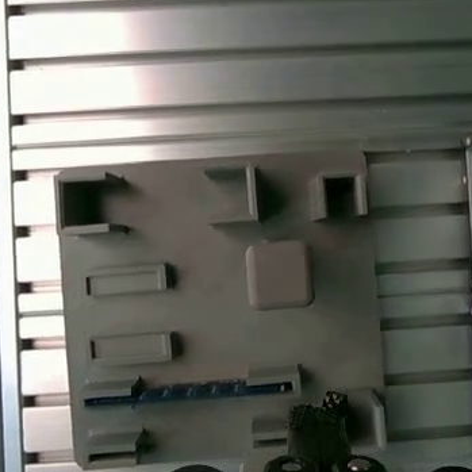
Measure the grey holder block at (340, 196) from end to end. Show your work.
Actual size ≈ 3.6 cm
Endpoints: (310, 196), (367, 196)
Apparent size = 367 − 310 = 57 px
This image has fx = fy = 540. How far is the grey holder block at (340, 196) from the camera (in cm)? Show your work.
Distance from the camera = focal length × actual size ÷ apparent size = 540 × 3.6 ÷ 57 = 34.1 cm
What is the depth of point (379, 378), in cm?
37.4
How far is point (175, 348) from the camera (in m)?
0.368
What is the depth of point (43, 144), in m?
0.381
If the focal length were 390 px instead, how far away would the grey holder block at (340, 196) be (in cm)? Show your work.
Distance from the camera = focal length × actual size ÷ apparent size = 390 × 3.6 ÷ 57 = 24.6 cm
